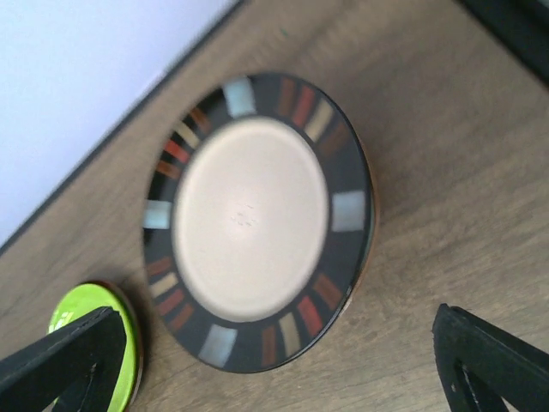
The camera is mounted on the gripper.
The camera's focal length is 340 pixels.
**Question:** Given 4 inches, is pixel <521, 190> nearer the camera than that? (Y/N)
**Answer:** N

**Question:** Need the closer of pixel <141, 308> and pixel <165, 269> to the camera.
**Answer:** pixel <165, 269>

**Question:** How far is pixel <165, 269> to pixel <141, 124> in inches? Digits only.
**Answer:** 7.8

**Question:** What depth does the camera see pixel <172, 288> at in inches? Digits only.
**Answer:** 11.4

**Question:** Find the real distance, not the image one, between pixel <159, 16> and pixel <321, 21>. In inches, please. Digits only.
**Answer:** 7.0

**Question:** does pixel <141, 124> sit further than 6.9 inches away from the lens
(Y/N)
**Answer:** Y

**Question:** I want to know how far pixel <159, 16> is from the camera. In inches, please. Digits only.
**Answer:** 14.0

